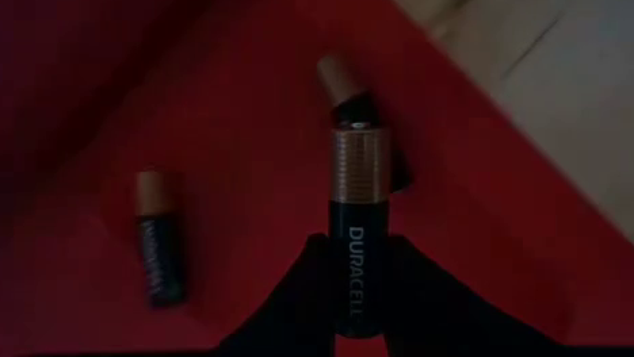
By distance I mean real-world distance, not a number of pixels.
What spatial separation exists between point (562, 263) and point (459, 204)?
0.124ft

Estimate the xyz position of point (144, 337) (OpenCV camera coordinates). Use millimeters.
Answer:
(-64, 59, 162)

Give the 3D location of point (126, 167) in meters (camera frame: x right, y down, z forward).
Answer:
(-0.069, -0.004, 0.158)

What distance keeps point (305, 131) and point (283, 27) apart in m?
0.035

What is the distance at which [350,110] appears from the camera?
0.142 metres

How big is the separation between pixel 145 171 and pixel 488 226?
0.385 feet

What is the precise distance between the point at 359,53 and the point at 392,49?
11 millimetres

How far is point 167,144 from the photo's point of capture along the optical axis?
0.512ft

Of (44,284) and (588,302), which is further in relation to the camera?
(44,284)

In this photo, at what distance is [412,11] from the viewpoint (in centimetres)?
14.0

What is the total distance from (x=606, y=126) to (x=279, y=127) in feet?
0.341

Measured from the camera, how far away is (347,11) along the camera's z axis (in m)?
0.143

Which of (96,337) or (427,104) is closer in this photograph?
(427,104)

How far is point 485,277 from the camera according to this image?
0.145 metres

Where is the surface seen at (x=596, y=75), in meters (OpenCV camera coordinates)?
(0.087, -0.032, 0.134)

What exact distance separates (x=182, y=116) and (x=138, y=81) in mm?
19

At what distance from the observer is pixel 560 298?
5.58 inches

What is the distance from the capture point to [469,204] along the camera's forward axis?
14.3 centimetres

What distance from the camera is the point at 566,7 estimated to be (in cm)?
13.4

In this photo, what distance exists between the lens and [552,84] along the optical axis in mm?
136
